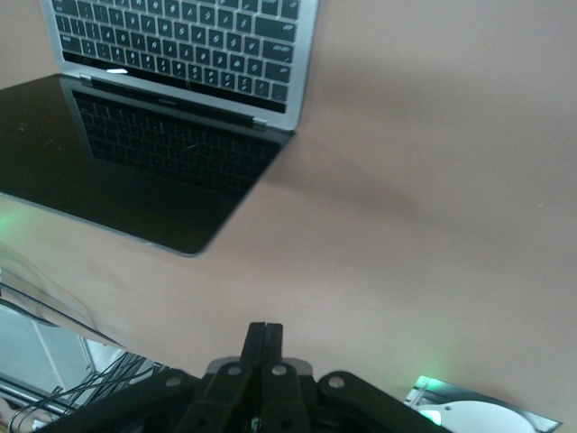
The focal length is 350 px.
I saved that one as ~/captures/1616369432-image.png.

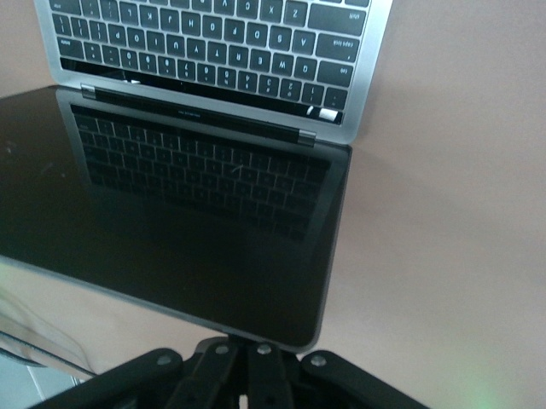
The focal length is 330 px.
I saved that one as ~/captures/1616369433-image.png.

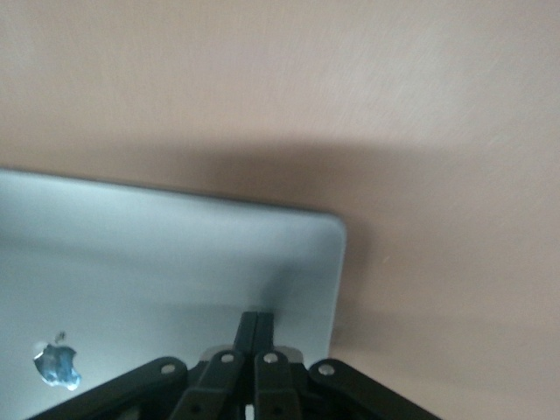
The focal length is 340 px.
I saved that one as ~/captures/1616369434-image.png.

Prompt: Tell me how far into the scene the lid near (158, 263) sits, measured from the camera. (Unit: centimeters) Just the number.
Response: 17.1

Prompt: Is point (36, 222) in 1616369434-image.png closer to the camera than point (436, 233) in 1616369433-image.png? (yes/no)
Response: yes

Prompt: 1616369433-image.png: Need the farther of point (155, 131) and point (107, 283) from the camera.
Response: point (155, 131)

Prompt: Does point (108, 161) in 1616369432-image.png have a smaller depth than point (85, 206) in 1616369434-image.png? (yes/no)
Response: no

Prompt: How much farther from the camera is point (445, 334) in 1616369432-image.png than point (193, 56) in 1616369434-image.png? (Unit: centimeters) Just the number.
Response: 31.0

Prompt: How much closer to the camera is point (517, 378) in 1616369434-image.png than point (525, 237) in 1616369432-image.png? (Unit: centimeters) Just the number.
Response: 19.7

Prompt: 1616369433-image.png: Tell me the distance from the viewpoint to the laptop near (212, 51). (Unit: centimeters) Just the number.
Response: 27.2

